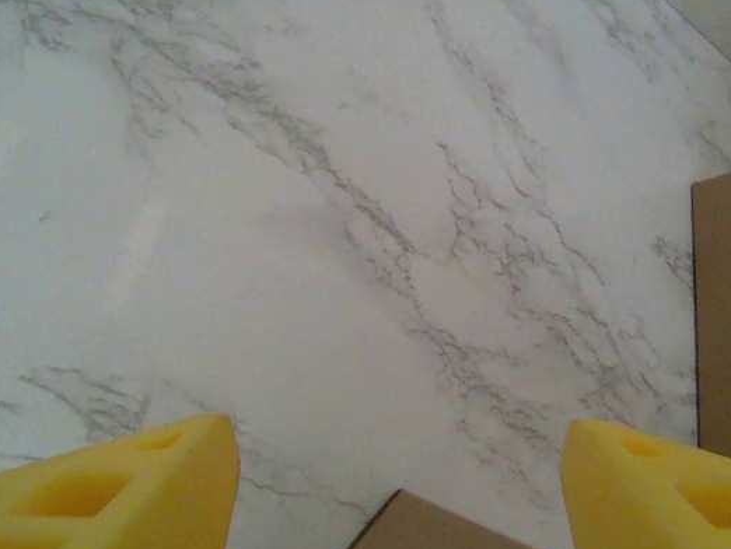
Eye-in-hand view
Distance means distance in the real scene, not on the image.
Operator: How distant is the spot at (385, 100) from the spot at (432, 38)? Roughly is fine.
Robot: 2 inches
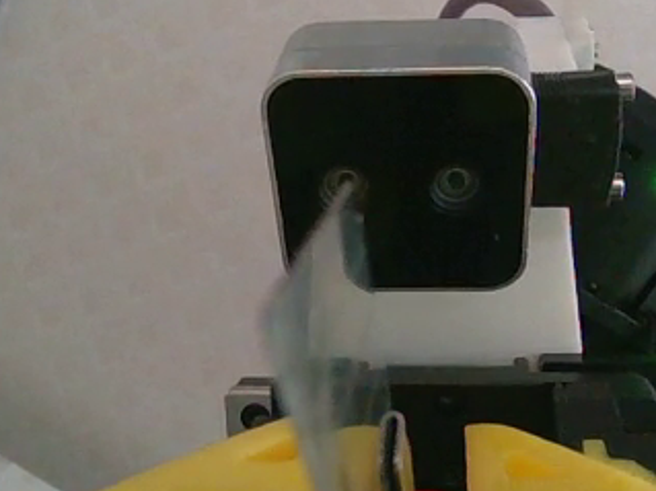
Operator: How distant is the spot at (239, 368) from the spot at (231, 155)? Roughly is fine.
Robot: 8 inches
